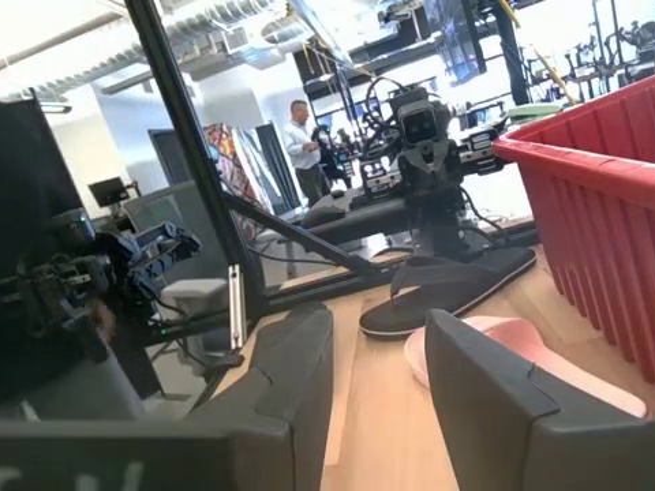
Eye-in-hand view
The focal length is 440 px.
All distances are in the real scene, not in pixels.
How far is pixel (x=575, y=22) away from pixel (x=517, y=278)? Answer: Roughly 165in.
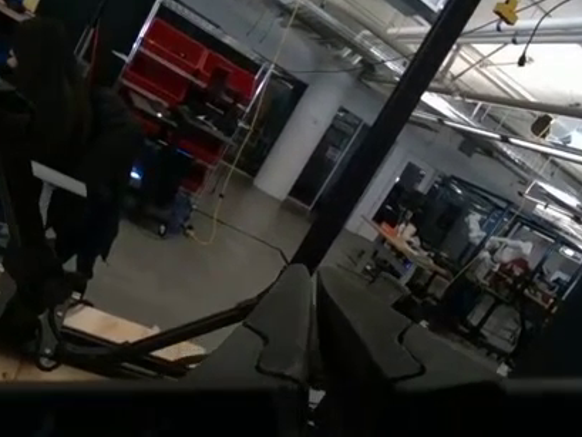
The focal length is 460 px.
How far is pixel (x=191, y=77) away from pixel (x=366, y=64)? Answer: Roughly 89in.
